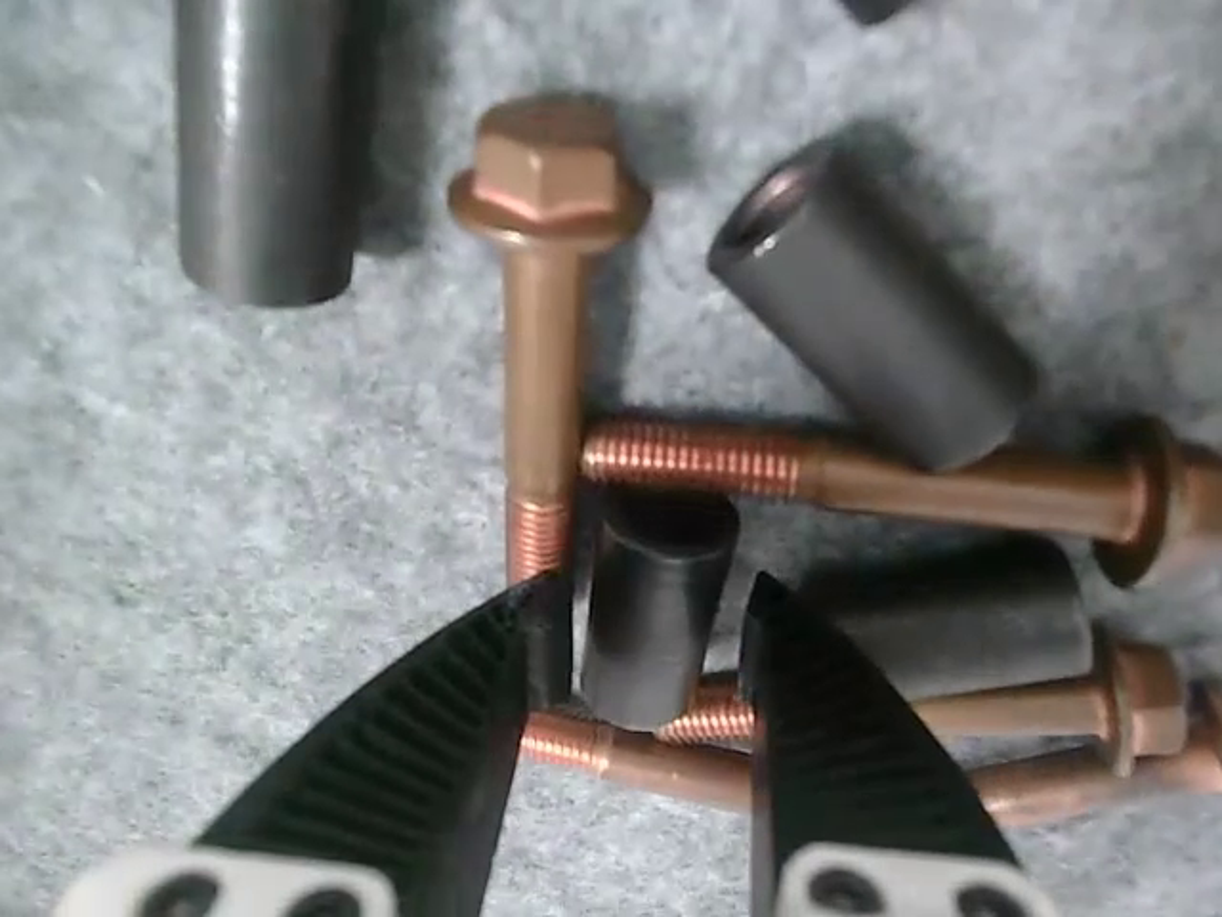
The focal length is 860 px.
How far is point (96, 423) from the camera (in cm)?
12.1
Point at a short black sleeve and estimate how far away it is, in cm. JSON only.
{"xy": [659, 608], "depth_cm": 10.7}
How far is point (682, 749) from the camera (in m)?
0.142
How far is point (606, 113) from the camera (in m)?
0.088
